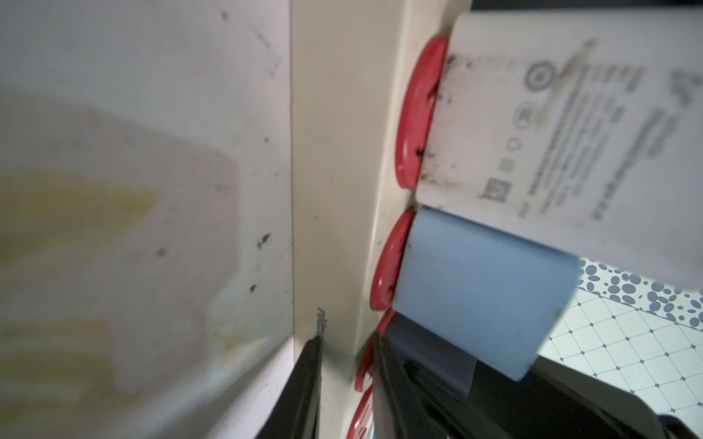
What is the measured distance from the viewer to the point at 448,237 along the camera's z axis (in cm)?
6.9

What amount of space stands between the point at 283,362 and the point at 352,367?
0.031 meters

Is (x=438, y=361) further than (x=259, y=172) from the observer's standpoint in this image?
Yes

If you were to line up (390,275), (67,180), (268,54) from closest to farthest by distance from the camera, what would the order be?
(67,180), (268,54), (390,275)

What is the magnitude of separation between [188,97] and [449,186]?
0.057 m

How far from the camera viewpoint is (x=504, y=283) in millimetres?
65

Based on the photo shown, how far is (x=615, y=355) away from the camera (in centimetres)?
49.8

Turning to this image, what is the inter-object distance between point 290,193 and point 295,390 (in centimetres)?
5.1

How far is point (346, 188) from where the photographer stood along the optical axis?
61 millimetres

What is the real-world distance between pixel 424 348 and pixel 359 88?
0.085 metres

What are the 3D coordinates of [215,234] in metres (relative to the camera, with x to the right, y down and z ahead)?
(-0.029, 0.004, 0.055)

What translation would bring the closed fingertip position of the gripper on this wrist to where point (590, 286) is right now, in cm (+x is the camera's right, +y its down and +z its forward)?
(52.3, 9.7, 43.1)

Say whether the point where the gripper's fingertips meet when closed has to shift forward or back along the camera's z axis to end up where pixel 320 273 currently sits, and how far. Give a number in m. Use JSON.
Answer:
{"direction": "back", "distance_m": 0.018}

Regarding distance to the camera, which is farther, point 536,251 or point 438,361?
point 438,361

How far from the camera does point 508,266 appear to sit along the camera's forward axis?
2.48 inches

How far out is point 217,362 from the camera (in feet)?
0.219

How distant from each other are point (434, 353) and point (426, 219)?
5.1 cm

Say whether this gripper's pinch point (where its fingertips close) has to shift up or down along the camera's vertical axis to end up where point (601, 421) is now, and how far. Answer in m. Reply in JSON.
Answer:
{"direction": "down", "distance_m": 0.018}

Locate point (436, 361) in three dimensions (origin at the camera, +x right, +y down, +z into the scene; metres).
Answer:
(0.032, 0.050, 0.088)

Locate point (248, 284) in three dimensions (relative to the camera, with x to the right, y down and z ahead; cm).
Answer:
(-2.7, 1.9, 6.9)

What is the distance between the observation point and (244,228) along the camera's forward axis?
0.061 metres

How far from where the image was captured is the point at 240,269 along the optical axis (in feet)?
0.211

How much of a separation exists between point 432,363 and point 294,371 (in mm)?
48

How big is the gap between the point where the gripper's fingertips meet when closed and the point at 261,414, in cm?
4.2

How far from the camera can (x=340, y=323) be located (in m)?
0.082

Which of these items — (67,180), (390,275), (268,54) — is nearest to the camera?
(67,180)

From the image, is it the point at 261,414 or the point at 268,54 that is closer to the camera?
the point at 268,54
